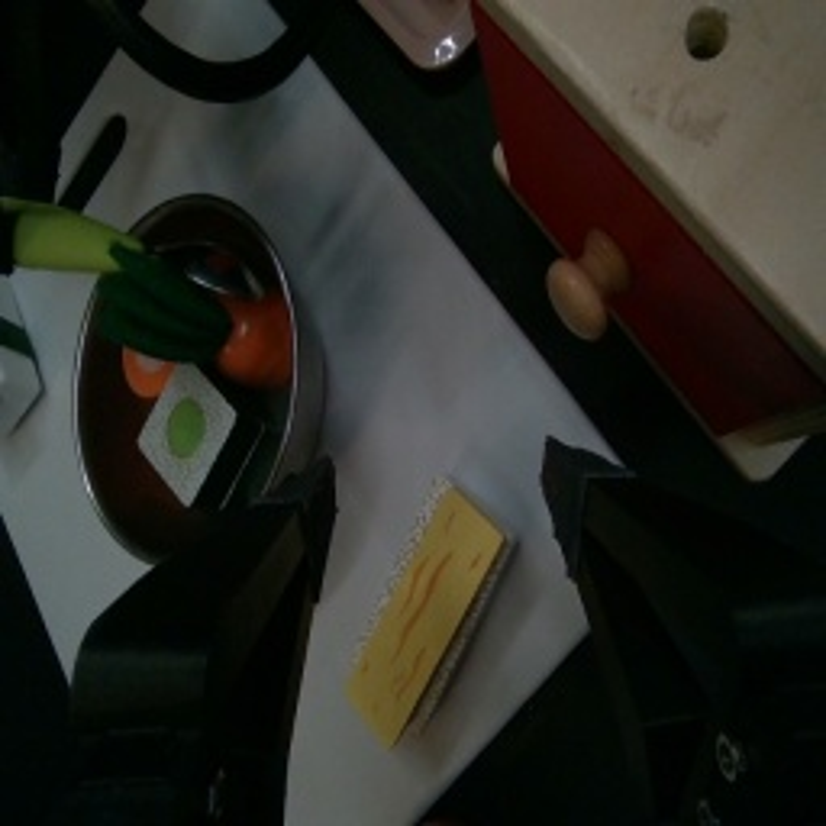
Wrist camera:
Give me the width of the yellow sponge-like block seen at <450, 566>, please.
about 0.030 m
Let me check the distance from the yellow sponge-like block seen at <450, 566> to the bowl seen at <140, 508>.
about 0.139 m
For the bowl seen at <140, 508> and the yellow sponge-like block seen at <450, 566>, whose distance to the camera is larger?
the bowl
